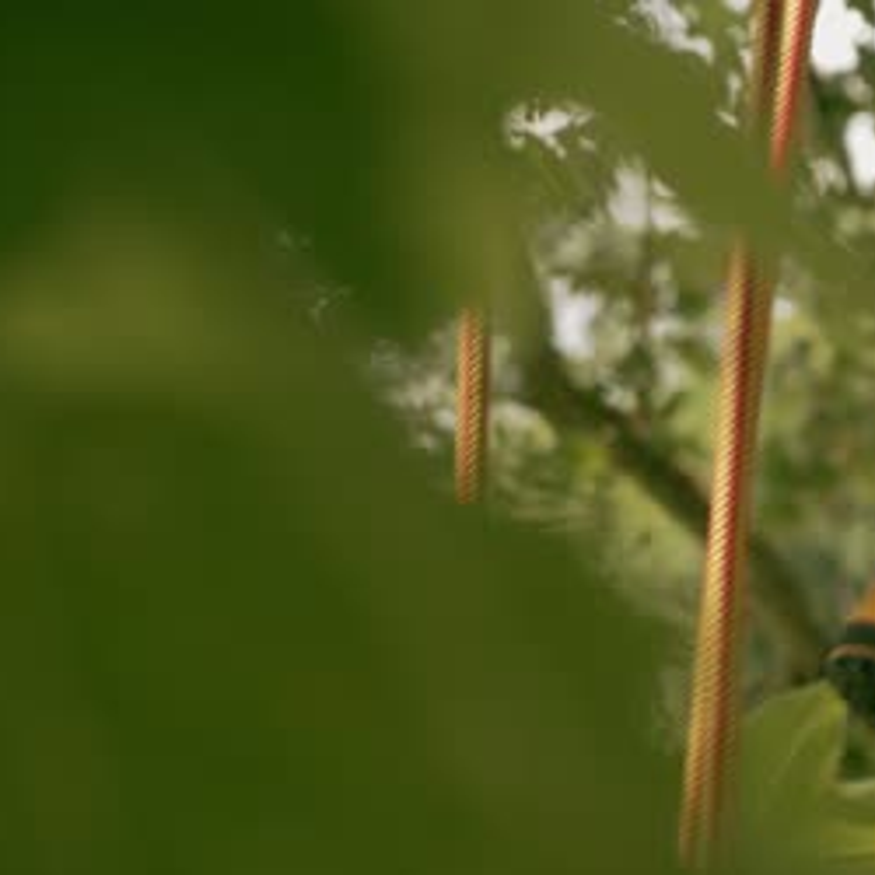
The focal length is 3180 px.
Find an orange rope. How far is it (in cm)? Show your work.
Position in the image: (470, 407)
Edges: (470, 502), (474, 309)
Apparent size = sqrt((474 - 470)^2 + (502 - 309)^2) = 193 px
Real size: about 8.3 cm
Depth = focal length * real size / apparent size = 3180 * 8.3 / 193 = 136.8 cm
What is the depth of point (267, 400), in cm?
94.8
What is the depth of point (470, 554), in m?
0.939
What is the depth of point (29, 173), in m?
0.946
